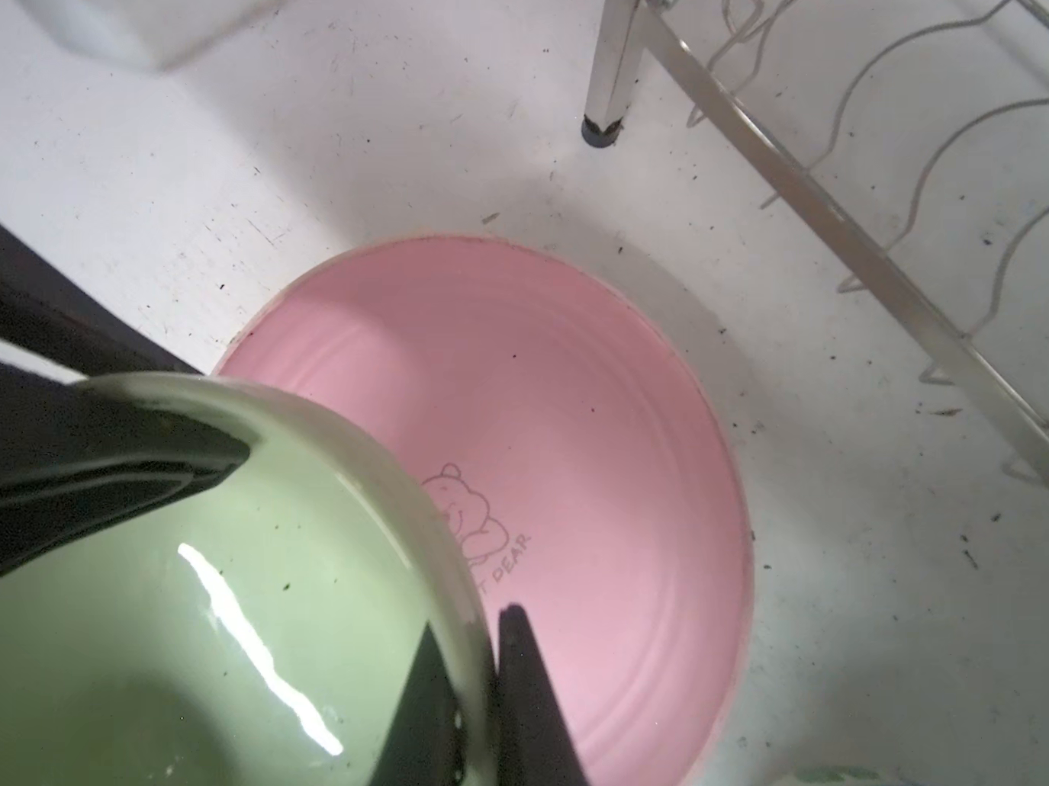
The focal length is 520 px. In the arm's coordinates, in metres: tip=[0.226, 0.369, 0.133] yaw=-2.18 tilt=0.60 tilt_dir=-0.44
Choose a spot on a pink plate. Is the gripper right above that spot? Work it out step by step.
Pink plate: pixel (589, 441)
Spot straight below the gripper: (471, 631)
Offset right in the picture ≈ 0.032 m
Offset up in the picture ≈ 0.027 m
Picture right, in the arm's axes = (cos(yaw), sin(yaw)) = (cos(-2.18), sin(-2.18)) = (-0.572, -0.820)
Picture up, in the arm's axes = (-sin(yaw), cos(yaw)) = (0.820, -0.572)
Move = offset right * picture right + offset up * picture up = 0.032 * (-0.572, -0.820) + 0.027 * (0.820, -0.572) = (0.004, -0.042) m
New position = tip + move = (0.226, 0.369) + (0.004, -0.042) = (0.230, 0.327) m
Length of the move = sqrt(0.004^2 + (-0.042)^2) = 0.042 m
Lined up (within 0.02 m)? 0.042 >= 0.02, so no
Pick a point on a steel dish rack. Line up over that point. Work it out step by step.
Steel dish rack: pixel (937, 150)
Spot straight below the gripper: (471, 631)
Offset right in the picture ≈ 0.177 m
Offset up in the picture ≈ 0.136 m
Picture right, in the arm's axes = (cos(yaw), sin(yaw)) = (cos(-2.18), sin(-2.18)) = (-0.572, -0.820)
Picture up, in the arm's axes = (-sin(yaw), cos(yaw)) = (0.820, -0.572)
Move = offset right * picture right + offset up * picture up = 0.177 * (-0.572, -0.820) + 0.136 * (0.820, -0.572) = (0.010, -0.223) m
New position = tip + move = (0.226, 0.369) + (0.010, -0.223) = (0.236, 0.146) m
Length of the move = sqrt(0.010^2 + (-0.223)^2) = 0.223 m
Lined up before moving (within 0.02 m)? 0.223 >= 0.02, so no
